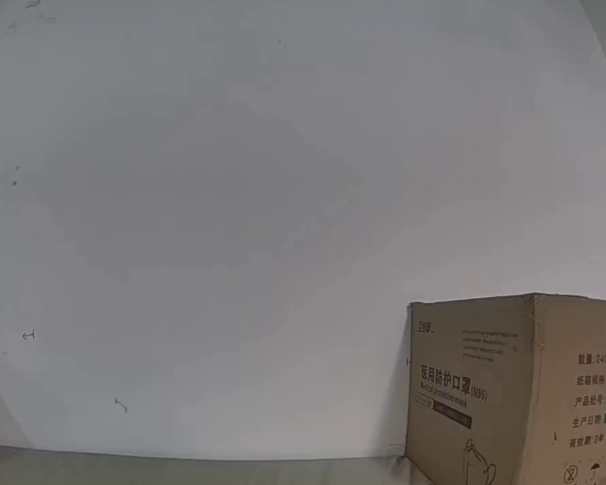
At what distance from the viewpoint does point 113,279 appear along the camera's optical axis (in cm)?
112.2

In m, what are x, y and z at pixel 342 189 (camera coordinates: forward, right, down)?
(1.279, 0.130, -0.173)

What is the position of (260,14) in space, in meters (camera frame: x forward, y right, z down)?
(1.392, -0.127, -0.904)

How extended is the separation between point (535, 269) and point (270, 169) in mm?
1011

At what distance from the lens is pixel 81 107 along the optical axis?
4.028ft

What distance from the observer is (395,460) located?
1066 millimetres

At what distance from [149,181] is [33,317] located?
598 mm

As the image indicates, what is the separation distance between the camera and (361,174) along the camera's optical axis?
1.298 meters

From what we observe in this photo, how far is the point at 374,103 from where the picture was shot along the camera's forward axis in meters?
1.360

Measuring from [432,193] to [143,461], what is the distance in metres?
1.280

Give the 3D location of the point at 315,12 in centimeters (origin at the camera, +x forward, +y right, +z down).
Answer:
(142.3, 8.0, -92.4)

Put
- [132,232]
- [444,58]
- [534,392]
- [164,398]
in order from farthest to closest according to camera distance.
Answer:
[444,58], [132,232], [164,398], [534,392]

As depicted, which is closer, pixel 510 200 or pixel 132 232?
pixel 132 232

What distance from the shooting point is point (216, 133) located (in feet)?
4.146

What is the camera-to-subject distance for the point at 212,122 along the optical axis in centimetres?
127.1

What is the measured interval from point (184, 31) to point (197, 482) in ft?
5.033

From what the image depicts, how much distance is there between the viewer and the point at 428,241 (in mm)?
1283

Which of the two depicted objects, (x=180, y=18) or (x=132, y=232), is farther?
(x=180, y=18)

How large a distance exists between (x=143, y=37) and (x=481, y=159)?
132.1 centimetres

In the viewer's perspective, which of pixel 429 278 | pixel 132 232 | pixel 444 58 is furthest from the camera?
pixel 444 58

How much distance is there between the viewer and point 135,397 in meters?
1.055

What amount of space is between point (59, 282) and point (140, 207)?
0.365 meters

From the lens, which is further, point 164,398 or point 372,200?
point 372,200
